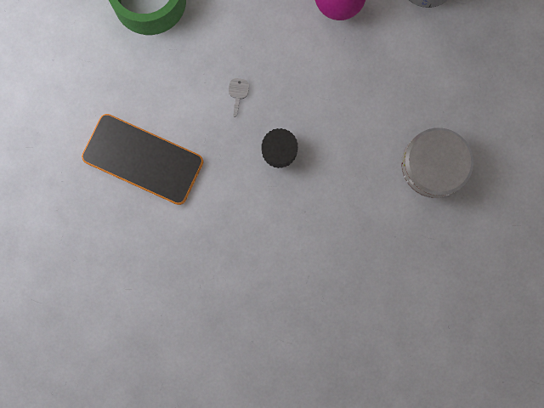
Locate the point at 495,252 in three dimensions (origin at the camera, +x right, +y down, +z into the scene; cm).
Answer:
(28.2, 6.1, 92.8)

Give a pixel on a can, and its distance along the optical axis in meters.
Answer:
[437, 162], 0.906 meters

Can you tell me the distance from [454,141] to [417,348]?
0.26m

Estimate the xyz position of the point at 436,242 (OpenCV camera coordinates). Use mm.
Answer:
(208, 49, 929)

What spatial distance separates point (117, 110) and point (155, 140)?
0.07 metres

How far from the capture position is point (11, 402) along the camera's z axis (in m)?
0.90

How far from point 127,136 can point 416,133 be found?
0.37 meters

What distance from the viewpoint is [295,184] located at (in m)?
0.94

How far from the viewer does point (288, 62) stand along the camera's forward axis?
0.96 metres

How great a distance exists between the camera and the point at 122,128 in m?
0.94

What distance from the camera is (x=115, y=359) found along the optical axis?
0.91 metres

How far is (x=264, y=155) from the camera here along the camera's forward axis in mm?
913

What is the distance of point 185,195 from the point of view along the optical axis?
926mm

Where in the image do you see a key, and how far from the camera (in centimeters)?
(238, 92), 94.8 centimeters

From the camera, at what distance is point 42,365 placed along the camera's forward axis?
0.91 metres

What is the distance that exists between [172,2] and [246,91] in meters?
0.14
